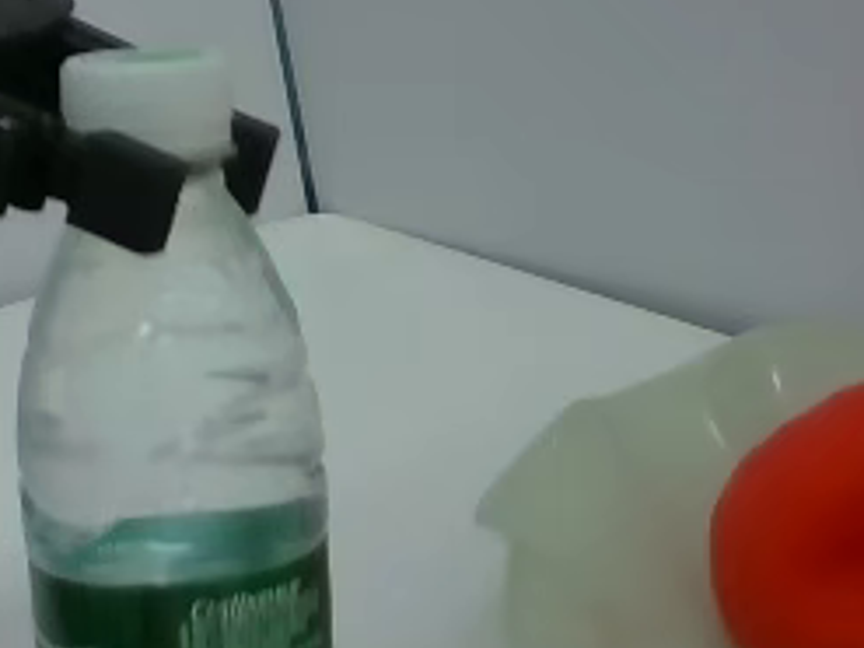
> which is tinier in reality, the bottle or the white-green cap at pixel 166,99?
the white-green cap
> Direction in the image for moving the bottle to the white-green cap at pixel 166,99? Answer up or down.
up
